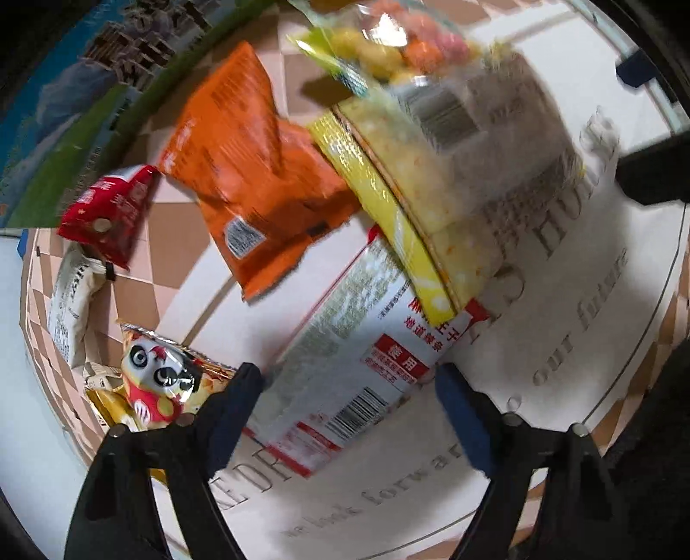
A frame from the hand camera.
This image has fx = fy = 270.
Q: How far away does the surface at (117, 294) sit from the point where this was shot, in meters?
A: 0.117
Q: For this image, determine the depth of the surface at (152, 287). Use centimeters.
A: 11.2
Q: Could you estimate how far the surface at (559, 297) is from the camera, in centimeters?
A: 9.4
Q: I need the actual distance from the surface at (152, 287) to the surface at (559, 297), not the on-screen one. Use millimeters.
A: 201
